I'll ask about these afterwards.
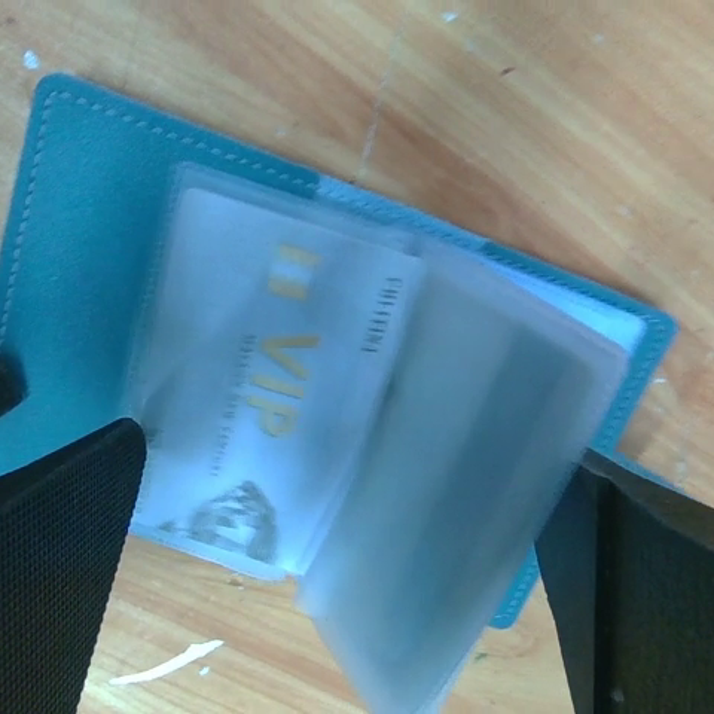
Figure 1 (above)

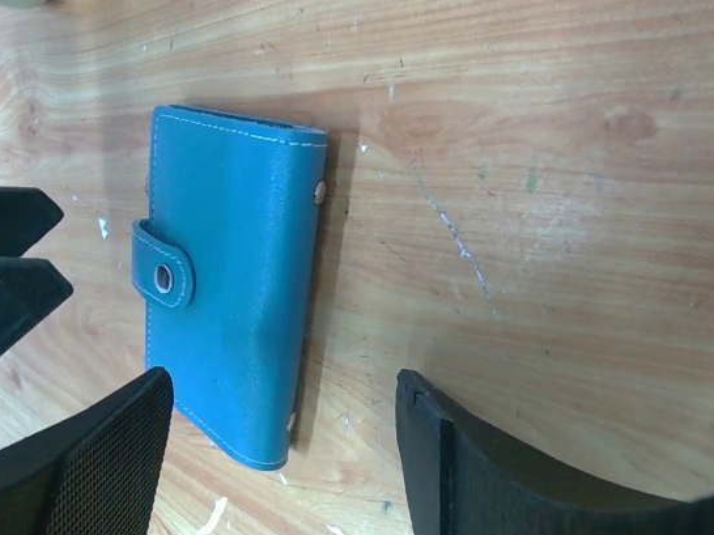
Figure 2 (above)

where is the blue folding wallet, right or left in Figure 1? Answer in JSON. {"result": "left"}
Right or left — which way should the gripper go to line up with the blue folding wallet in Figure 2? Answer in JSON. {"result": "left"}
